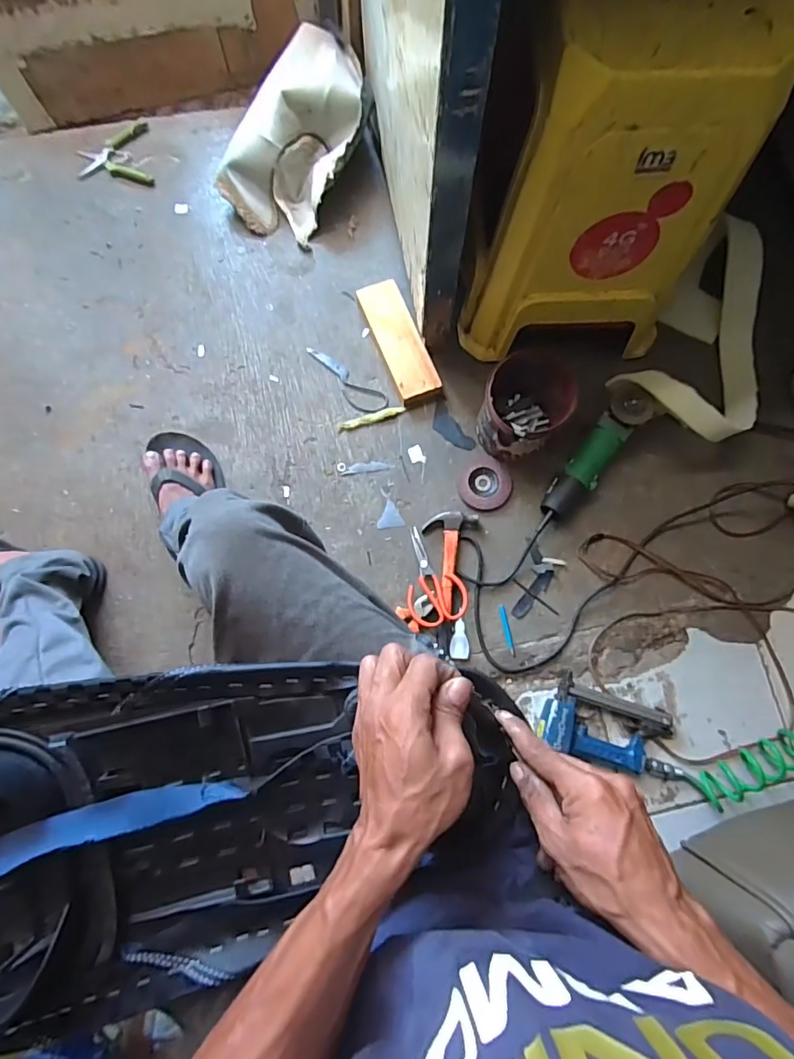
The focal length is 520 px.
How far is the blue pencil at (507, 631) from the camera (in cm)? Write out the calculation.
Edges: (501, 605), (512, 656)
Real size across the view ≈ 9.0 cm
Apparent size = √((512 − 501)² + (656 − 605)²) = 52 px
Distance = focal length × real size / apparent size = 520 × 9.0 / 52 = 90.0 cm
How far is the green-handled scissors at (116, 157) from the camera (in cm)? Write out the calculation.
Edges: (79, 178), (154, 179)
Real size across the view ≈ 15.4 cm
Apparent size = √((154 − 79)² + (179 − 178)²) = 75 px
Distance = focal length × real size / apparent size = 520 × 15.4 / 75 = 106.8 cm
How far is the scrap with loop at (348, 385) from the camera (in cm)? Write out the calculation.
Edges: (306, 350), (388, 406)
Real size across the view ≈ 18.5 cm
Apparent size = √((388 − 306)² + (406 − 350)²) = 99 px
Distance = focal length × real size / apparent size = 520 × 18.5 / 99 = 97.2 cm
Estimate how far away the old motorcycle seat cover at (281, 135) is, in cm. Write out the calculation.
Edges: (340, 40), (251, 231)
Real size across the view ≈ 41.0 cm
Apparent size = √((340 − 251)² + (231 − 40)²) = 211 px
Distance = focal length × real size / apparent size = 520 × 41.0 / 211 = 101.0 cm
